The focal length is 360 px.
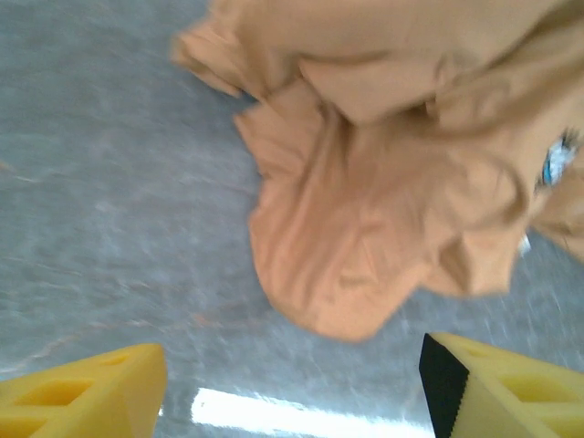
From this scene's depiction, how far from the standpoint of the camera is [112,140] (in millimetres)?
258

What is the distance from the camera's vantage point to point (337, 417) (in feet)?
0.838

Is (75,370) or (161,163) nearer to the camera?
(75,370)

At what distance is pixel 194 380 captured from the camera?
0.250 metres

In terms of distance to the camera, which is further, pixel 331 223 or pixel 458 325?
pixel 458 325

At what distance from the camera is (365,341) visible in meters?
0.260

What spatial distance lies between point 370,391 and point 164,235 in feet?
0.611

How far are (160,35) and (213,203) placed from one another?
132 mm

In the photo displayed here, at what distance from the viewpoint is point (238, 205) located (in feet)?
0.855

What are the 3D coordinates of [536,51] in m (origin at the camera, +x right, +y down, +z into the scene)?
(0.104, -0.071, 0.149)

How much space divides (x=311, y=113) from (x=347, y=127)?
2.8 centimetres

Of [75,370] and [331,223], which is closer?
[75,370]

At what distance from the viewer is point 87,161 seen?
0.838 feet

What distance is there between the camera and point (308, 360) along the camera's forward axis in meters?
0.257

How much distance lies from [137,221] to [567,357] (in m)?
0.336

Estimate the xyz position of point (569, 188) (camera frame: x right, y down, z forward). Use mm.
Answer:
(202, -23, 254)

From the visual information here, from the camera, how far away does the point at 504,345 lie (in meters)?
0.267
